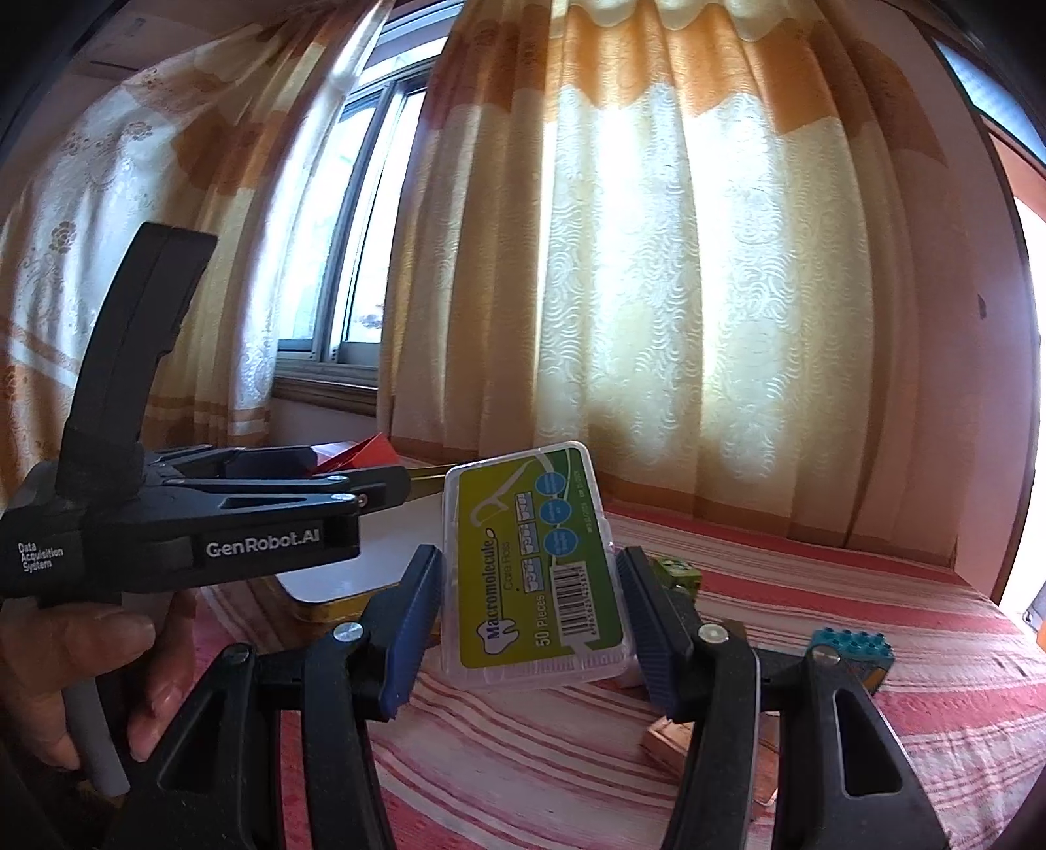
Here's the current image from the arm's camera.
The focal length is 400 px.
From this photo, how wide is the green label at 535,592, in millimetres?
41mm
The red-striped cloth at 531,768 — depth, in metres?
0.137m
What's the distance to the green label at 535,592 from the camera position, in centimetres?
10.2cm
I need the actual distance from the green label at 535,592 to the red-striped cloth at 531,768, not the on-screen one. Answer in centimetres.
10.9cm
